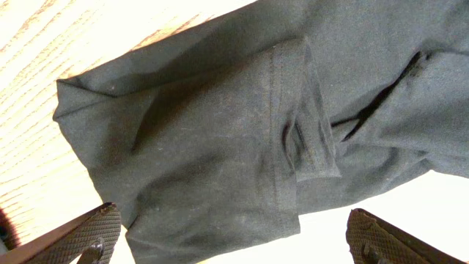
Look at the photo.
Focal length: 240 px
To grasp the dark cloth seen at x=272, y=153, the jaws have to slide right.
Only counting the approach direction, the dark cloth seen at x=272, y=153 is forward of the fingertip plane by 10.4 centimetres.
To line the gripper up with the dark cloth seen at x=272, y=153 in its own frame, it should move 3.3 centimetres right and 3.3 centimetres down.
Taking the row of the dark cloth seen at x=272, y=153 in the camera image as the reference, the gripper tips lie below it.
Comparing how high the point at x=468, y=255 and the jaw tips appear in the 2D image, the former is lower.
